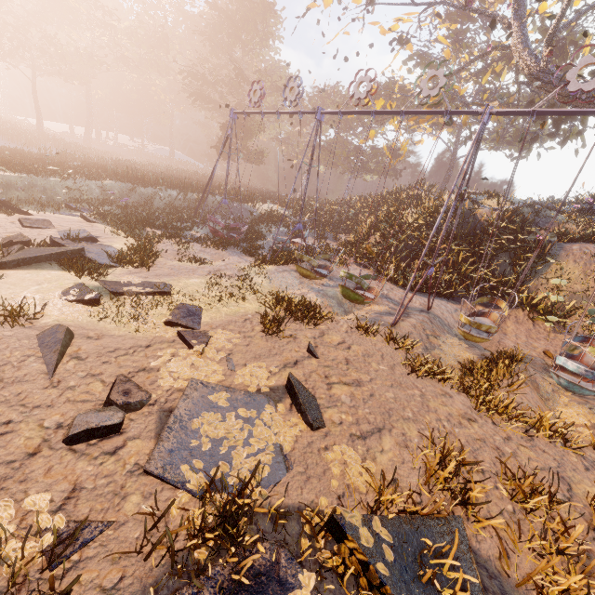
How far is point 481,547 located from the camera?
342cm

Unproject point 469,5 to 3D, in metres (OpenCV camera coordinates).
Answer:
(9.32, -15.88, 16.16)

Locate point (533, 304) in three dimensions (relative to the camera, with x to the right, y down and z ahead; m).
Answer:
(9.29, 0.27, 11.73)

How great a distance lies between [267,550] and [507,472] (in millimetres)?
3864

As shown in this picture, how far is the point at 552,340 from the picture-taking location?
10.7 meters

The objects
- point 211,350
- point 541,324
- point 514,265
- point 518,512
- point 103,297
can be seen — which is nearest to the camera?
point 518,512

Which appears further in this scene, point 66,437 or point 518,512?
point 518,512

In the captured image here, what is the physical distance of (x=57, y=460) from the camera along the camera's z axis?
3406 mm

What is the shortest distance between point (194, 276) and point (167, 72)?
62289 mm

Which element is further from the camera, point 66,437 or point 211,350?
point 211,350

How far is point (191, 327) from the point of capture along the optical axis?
6594mm

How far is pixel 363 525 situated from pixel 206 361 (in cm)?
372

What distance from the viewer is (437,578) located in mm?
2816

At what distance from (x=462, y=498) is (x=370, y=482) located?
120cm

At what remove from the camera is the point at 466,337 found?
8945 mm

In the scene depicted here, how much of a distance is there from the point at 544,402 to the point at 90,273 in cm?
1218

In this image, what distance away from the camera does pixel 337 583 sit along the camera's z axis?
2.85 m

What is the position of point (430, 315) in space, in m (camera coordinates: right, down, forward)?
(4.75, 0.65, 10.60)

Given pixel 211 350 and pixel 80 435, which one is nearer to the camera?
pixel 80 435

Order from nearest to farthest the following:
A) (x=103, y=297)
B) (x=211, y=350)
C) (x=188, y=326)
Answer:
(x=211, y=350)
(x=188, y=326)
(x=103, y=297)

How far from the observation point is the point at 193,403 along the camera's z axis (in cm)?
438

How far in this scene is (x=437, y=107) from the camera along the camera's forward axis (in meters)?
23.5

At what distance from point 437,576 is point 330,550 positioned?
1.02 m
